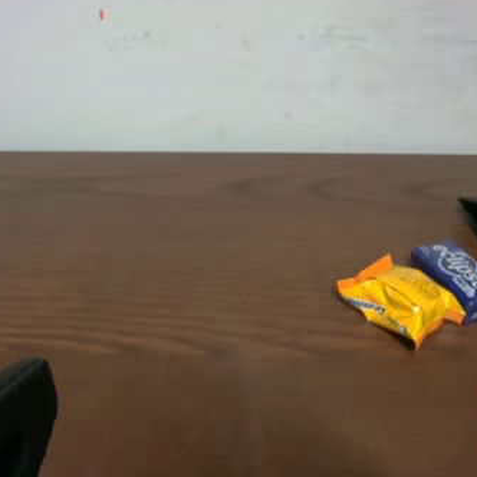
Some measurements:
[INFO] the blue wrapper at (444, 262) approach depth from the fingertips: 245 millimetres.
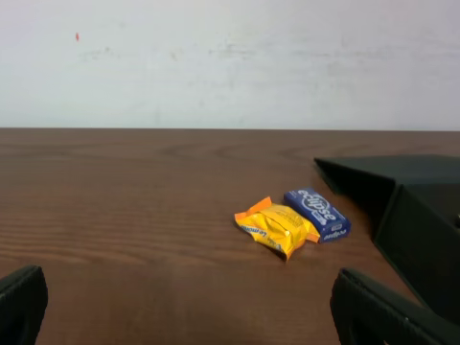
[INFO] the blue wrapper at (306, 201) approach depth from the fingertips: 245 millimetres.
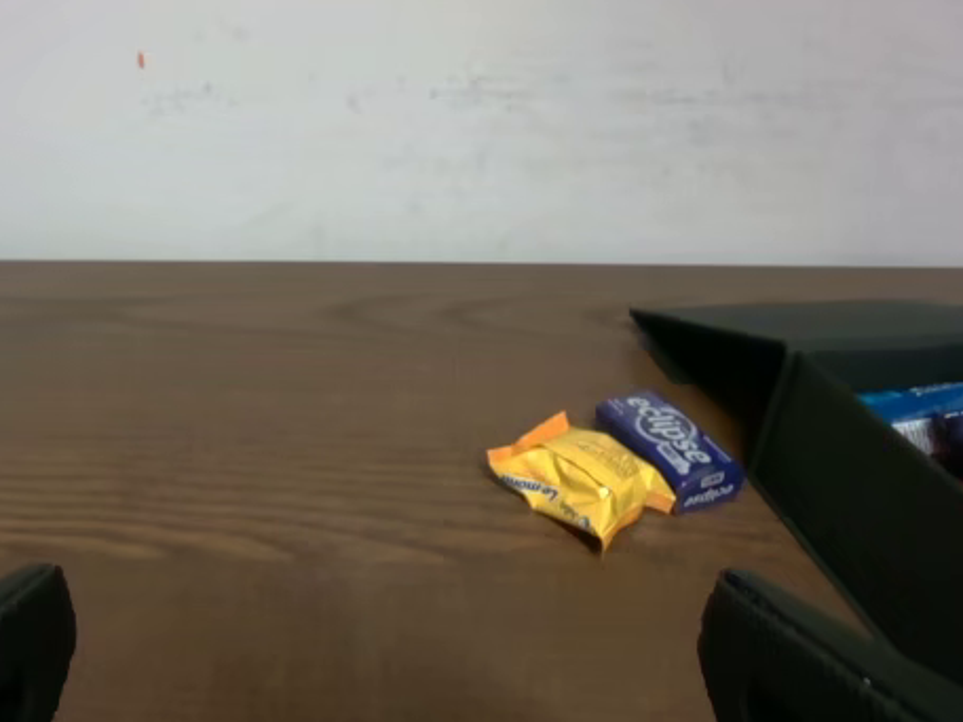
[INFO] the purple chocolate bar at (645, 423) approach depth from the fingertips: 246 millimetres.
